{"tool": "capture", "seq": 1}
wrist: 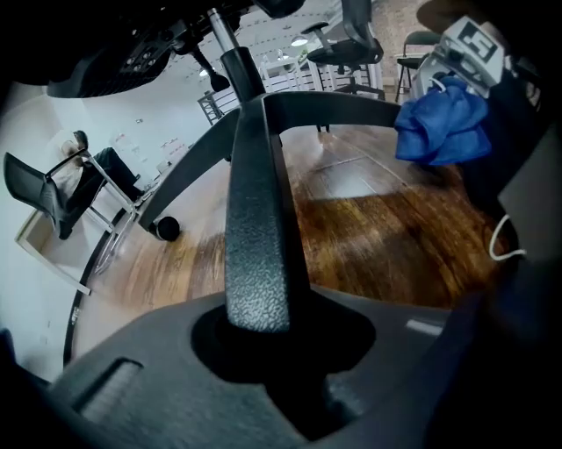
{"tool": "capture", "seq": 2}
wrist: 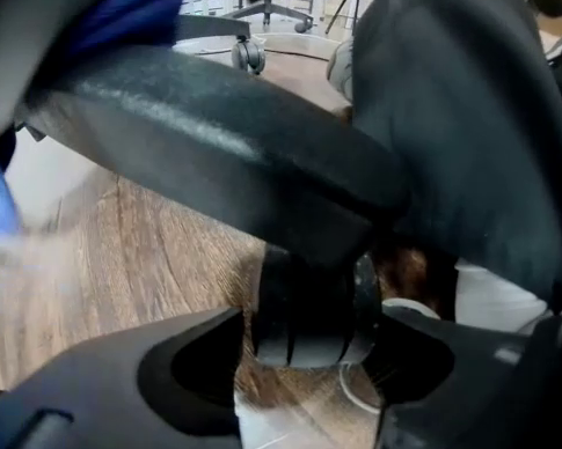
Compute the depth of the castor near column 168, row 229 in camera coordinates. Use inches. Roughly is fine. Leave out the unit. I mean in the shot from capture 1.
11
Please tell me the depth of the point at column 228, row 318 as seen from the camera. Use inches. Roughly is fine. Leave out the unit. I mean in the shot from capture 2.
3
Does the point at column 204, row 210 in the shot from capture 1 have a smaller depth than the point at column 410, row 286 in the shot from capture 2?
No
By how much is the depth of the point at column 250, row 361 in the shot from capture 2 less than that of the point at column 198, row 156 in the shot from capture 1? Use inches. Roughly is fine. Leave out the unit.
3
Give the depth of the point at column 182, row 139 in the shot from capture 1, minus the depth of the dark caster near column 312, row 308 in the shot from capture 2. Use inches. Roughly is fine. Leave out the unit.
102
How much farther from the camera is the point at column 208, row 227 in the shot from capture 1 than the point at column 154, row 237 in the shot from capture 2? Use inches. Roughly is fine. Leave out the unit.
5
